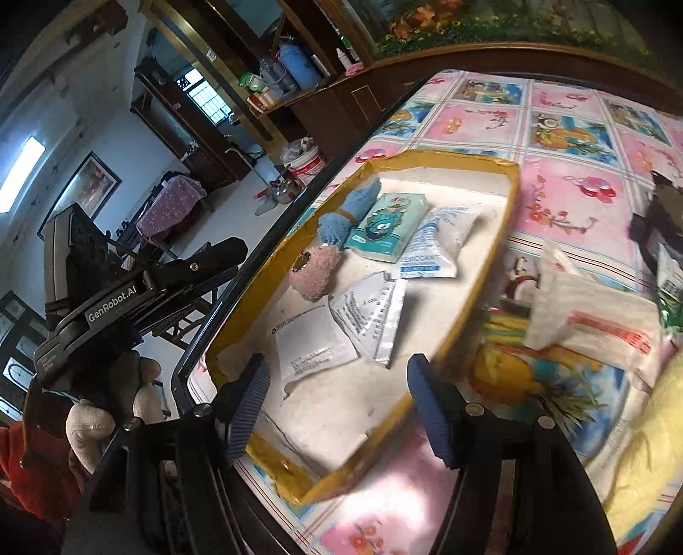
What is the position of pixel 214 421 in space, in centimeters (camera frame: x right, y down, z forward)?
(-4.0, 4.2, 7.0)

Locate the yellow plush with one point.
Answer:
(645, 453)

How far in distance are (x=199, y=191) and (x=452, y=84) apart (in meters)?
3.565

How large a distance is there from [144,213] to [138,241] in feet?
2.044

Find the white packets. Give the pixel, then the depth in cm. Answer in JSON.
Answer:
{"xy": [337, 333], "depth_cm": 20.9}

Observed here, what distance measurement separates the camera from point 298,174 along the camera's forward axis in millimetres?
1845

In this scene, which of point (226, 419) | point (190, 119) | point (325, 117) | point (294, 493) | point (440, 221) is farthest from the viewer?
point (190, 119)

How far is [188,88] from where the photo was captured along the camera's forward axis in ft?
10.653

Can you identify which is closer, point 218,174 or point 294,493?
point 294,493

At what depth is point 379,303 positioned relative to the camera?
0.591 ft

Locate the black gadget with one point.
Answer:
[658, 222]

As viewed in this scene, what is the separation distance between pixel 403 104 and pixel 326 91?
42.51 inches

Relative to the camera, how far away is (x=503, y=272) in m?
0.173

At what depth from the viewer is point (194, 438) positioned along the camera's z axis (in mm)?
60

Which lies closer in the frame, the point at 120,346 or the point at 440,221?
the point at 120,346

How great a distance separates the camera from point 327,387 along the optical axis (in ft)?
0.636

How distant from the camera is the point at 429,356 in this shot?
0.557ft

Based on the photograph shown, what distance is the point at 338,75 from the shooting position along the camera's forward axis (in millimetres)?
1135

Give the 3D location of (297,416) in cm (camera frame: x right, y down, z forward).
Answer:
(-3.3, 10.1, 19.2)

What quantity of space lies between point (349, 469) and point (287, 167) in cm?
198.8
